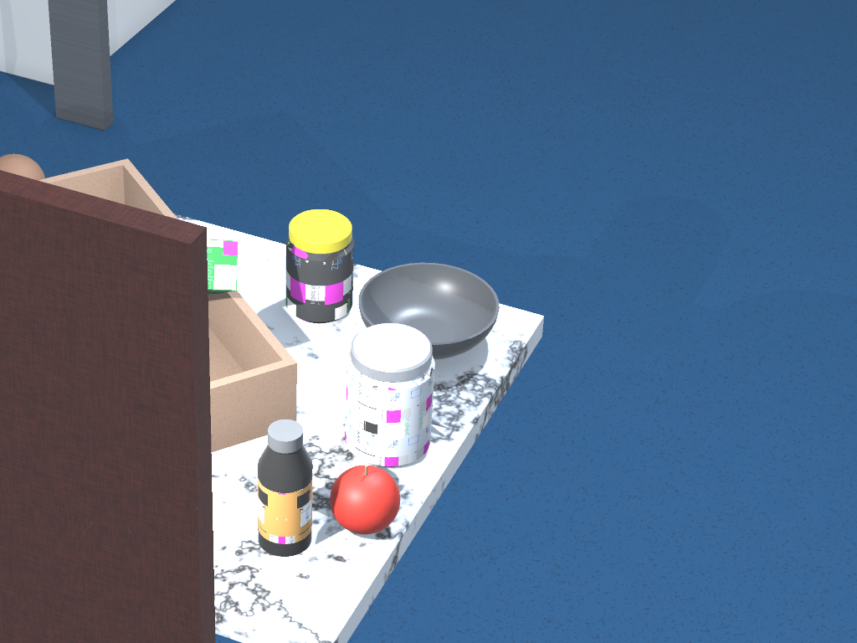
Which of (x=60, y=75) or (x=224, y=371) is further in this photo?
(x=60, y=75)

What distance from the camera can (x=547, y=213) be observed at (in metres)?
3.764

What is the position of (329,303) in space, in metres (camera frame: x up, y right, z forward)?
(0.018, -0.100, 2.041)

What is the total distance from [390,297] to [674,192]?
1.856 m

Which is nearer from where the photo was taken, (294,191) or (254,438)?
(254,438)

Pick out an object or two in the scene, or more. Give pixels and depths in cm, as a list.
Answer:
- jar (389, 395): 182.6 cm
- bottle (284, 491): 173.5 cm

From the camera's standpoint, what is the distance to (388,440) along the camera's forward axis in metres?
1.857

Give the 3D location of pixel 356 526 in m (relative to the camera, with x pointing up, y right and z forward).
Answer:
(-0.179, -0.063, 1.780)

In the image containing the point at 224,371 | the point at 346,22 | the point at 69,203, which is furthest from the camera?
the point at 346,22

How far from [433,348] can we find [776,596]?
1171mm

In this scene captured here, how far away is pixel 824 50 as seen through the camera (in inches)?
170.65

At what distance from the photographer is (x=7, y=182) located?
4.037 feet

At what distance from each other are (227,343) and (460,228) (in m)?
1.735

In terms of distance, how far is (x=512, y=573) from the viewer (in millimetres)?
2974

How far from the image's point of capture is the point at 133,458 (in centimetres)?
130.5

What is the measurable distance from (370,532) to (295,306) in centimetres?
34.2

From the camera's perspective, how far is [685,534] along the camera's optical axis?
10.043ft

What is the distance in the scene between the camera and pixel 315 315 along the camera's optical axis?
204.8 cm
